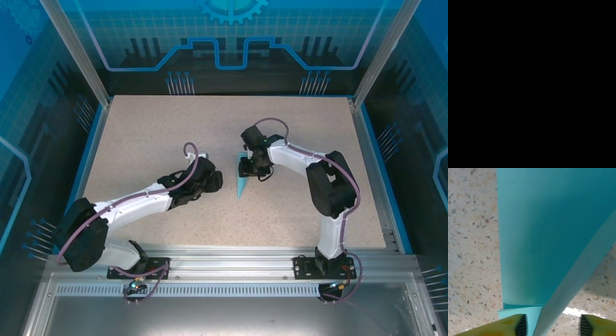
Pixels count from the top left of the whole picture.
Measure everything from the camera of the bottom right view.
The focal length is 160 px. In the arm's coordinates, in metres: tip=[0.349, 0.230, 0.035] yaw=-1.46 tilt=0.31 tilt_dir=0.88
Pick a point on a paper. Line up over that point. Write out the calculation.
Paper: pixel (543, 238)
Going straight down, the gripper lands at: (559, 304)
Gap right in the image ≈ -0.012 m
Gap up in the image ≈ 0.048 m
Image right, in the arm's axes = (cos(yaw), sin(yaw)) = (cos(-1.46), sin(-1.46)) = (0.111, -0.994)
Image up, in the arm's axes = (-sin(yaw), cos(yaw)) = (0.994, 0.111)
Move = gap right * image right + gap up * image up = -0.012 * (0.111, -0.994) + 0.048 * (0.994, 0.111) = (0.046, 0.017) m
Goal = tip + move = (0.349, 0.230) + (0.046, 0.017) = (0.395, 0.247) m
Distance to move = sqrt(0.046^2 + 0.017^2) = 0.049 m
Lined up to begin with (within 0.02 m)? 0.049 >= 0.02, so no
